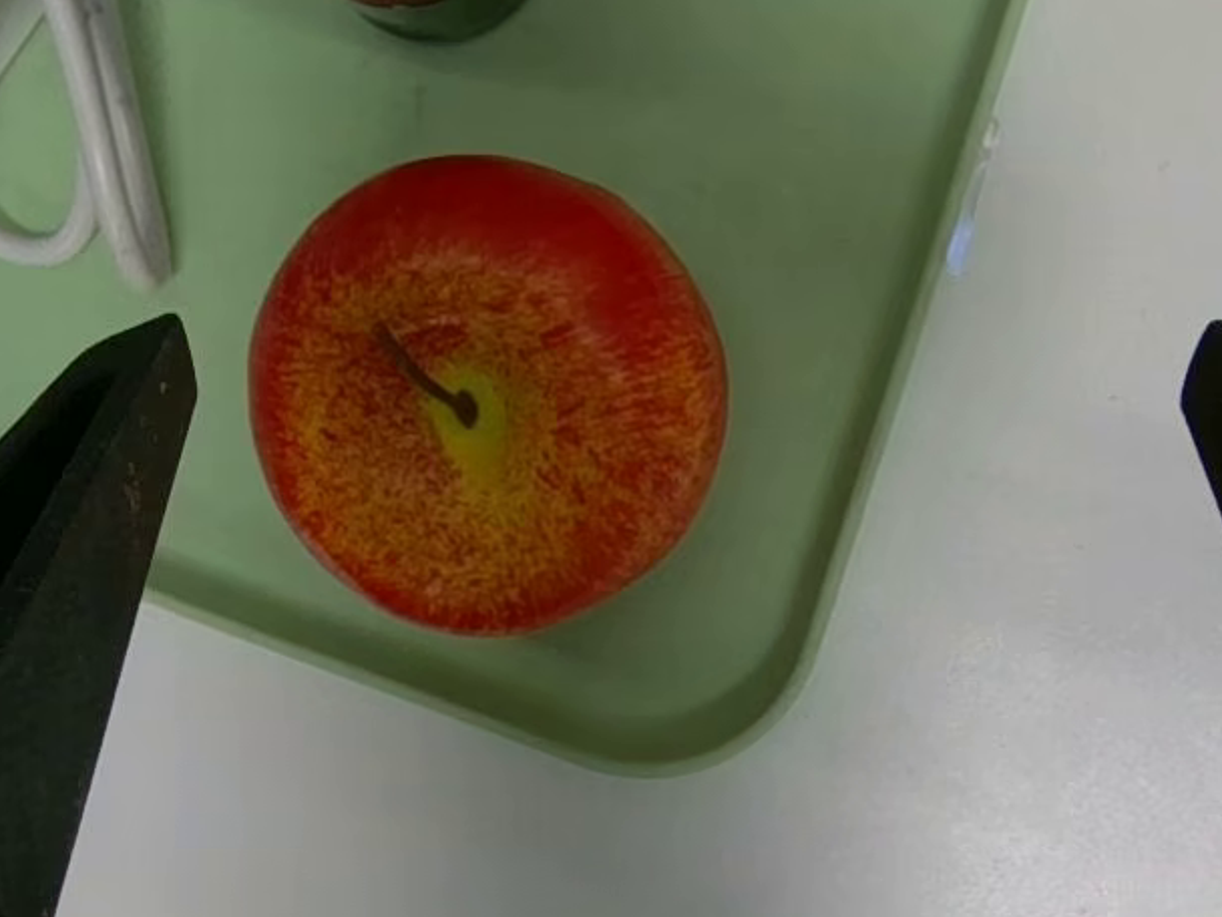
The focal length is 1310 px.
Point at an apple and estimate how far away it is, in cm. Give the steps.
Pixel: (485, 350)
Endpoints: (340, 200), (627, 583)
Size in pixels = sqrt((627 - 340)^2 + (583 - 200)^2) = 479 px
Physical size ≈ 7.3 cm
Depth = focal length * physical size / size in pixels = 1310 * 7.3 / 479 = 20.0 cm
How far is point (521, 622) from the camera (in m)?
0.203
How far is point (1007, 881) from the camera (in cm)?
24.7
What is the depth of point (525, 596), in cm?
19.9
